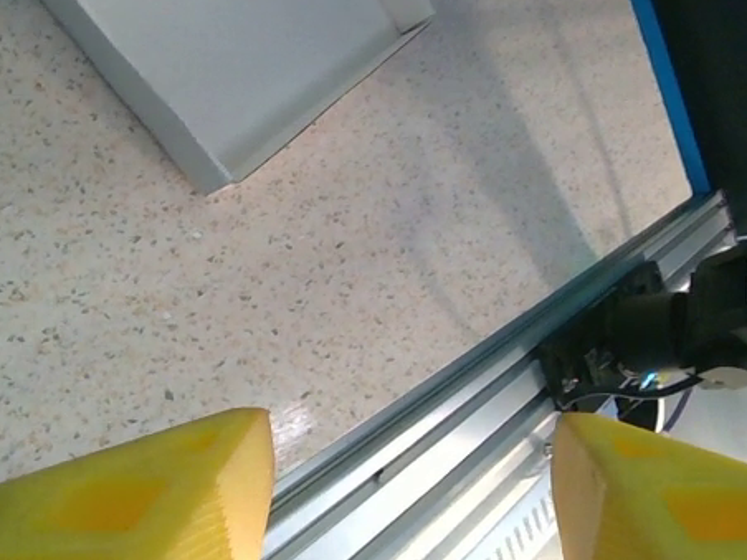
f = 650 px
> Which one's nearer to the gripper jaws — the metal rail seen at (536,375) or the box seen at (230,4)?
The box.
